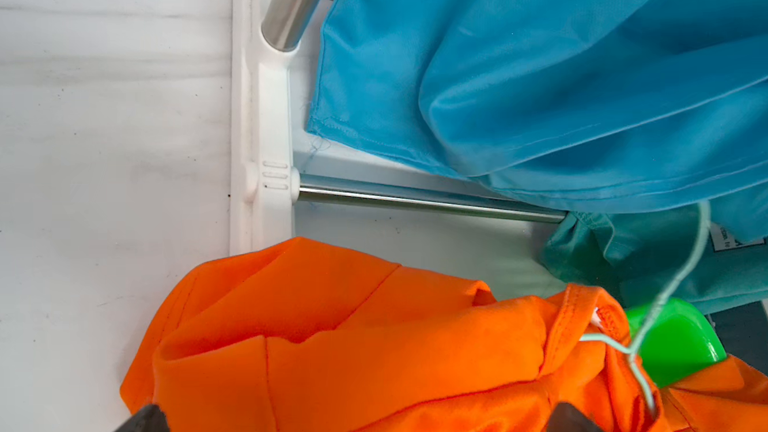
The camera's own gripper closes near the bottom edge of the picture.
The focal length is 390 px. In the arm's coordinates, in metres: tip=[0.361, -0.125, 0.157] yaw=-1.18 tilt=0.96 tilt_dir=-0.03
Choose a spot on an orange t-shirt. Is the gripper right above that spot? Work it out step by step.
Orange t-shirt: at (359, 393)
Going straight down, the gripper lands at: (314, 417)
Error right in the picture ≈ 0.015 m
Error up in the picture ≈ 0.006 m
Picture right, in the arm's axes = (cos(yaw), sin(yaw)) = (cos(-1.18), sin(-1.18)) = (0.381, -0.925)
Picture up, in the arm's axes = (-sin(yaw), cos(yaw)) = (0.925, 0.381)
Move = error right × picture right + error up × picture up = 0.015 × (0.381, -0.925) + 0.006 × (0.925, 0.381) = (0.011, -0.012) m
Target = tip + move = (0.361, -0.125) + (0.011, -0.012) = (0.372, -0.137) m
Distance to move = √(0.011² + (-0.012)²) = 0.016 m
Lined up (within 0.02 m)? 0.016 < 0.02, so yes
